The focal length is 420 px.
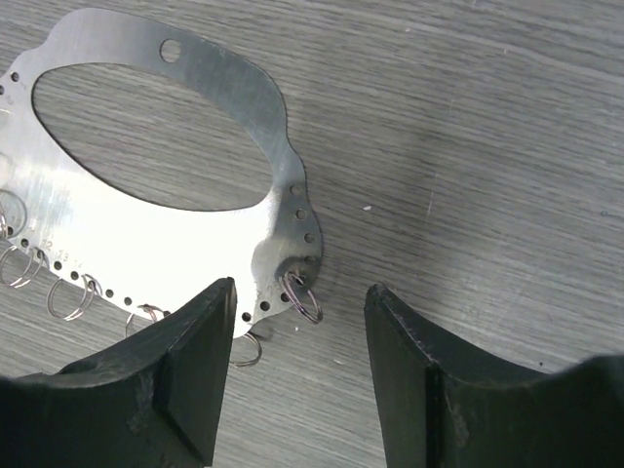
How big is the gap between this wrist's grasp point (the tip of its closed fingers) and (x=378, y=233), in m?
0.039

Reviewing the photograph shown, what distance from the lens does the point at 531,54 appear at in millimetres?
143

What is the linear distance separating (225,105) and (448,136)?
8.5 centimetres

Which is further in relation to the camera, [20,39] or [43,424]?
[20,39]

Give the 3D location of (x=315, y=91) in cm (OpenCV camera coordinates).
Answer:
(0.1, -5.3, 15.8)

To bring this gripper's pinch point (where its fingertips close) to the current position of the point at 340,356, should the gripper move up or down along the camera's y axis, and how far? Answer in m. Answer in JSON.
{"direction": "down", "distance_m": 0.030}

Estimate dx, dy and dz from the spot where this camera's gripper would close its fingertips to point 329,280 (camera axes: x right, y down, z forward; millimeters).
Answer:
(12, -1, 19)

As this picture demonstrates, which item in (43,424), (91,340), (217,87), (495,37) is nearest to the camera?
(43,424)

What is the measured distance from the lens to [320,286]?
17.0 centimetres

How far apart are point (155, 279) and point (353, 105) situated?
0.111 meters

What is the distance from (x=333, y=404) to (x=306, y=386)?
14mm

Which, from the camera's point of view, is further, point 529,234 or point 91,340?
point 91,340

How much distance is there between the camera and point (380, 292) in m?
0.129

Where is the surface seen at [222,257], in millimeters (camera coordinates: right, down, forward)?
(-37, 10, 176)

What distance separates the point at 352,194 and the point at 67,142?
0.415 ft

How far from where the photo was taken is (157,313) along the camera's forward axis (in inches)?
7.33

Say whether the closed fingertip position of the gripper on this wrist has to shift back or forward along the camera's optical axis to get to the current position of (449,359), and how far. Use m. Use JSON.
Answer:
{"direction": "back", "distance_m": 0.070}

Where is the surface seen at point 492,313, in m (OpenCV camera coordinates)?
(0.068, 0.030, 0.158)

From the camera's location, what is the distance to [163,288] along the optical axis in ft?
0.602

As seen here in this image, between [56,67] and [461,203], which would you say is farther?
[56,67]

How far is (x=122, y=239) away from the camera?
0.184 meters

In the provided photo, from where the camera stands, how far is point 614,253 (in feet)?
0.482

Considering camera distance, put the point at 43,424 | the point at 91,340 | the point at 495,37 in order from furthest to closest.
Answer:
the point at 91,340, the point at 495,37, the point at 43,424

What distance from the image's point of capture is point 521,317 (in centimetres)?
15.6

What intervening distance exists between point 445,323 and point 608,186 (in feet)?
0.241

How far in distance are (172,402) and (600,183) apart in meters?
0.150

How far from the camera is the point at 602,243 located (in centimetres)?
14.7
